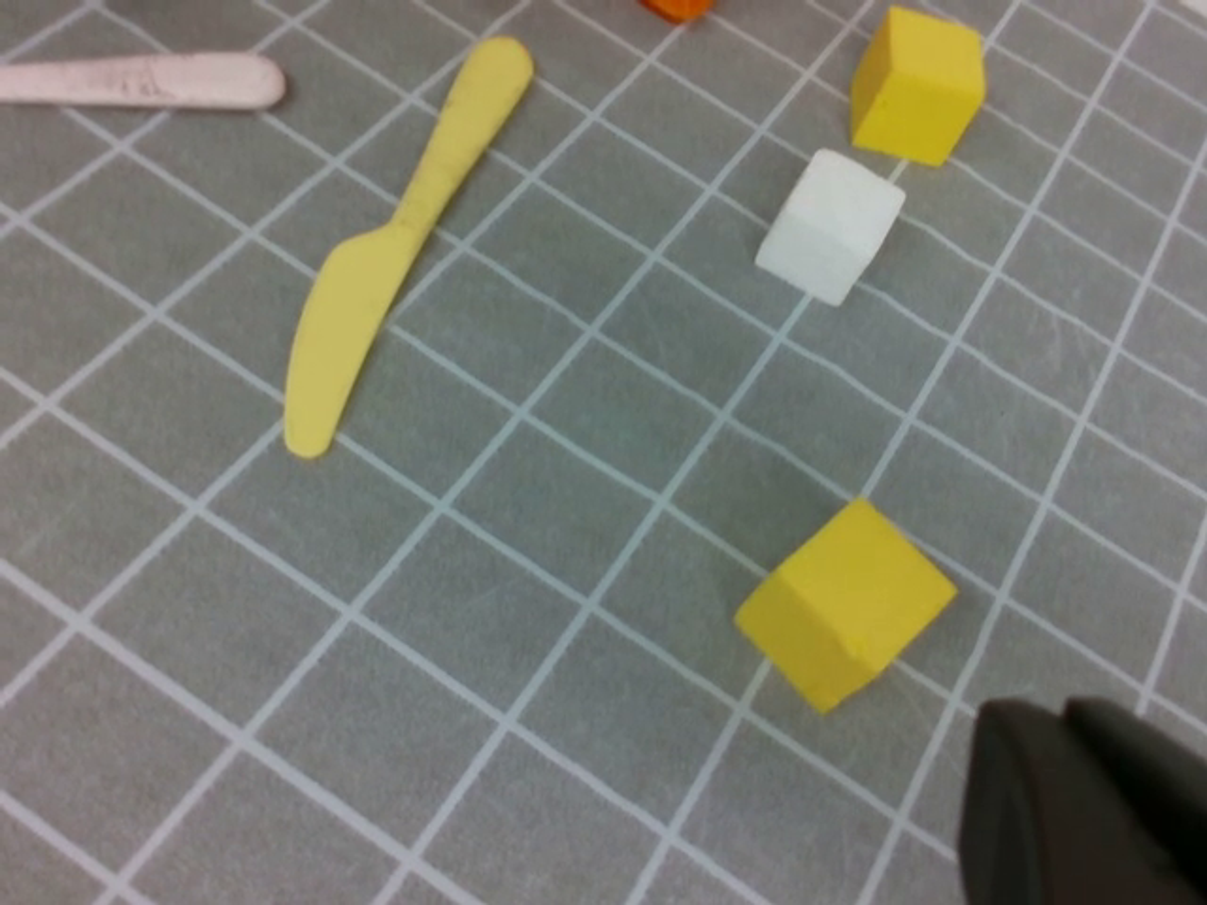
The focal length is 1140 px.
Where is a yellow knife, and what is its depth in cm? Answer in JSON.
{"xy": [363, 274], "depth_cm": 33.3}
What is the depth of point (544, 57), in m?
0.401
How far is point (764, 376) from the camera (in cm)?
35.3
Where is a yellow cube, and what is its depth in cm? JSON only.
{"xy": [843, 604], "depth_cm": 27.9}
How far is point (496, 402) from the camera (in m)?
0.326
